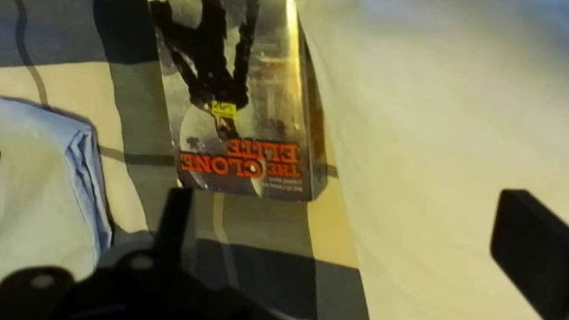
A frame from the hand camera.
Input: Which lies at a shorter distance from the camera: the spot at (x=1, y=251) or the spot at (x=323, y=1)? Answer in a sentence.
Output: Comparing the spot at (x=1, y=251) and the spot at (x=323, y=1), the smaller distance from the camera belongs to the spot at (x=323, y=1).
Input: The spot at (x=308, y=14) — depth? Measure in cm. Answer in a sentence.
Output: The depth of the spot at (x=308, y=14) is 26.5 centimeters.
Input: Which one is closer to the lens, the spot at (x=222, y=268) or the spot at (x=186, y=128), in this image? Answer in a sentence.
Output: Of the spot at (x=222, y=268) and the spot at (x=186, y=128), the camera is closer to the spot at (x=186, y=128).
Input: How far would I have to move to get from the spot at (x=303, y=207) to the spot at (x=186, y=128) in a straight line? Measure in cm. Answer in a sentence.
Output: From the spot at (x=303, y=207) to the spot at (x=186, y=128) it is 10.3 centimeters.
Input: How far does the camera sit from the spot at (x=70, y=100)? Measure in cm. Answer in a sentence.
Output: Along the camera's viewing axis, the spot at (x=70, y=100) is 45.0 centimeters out.
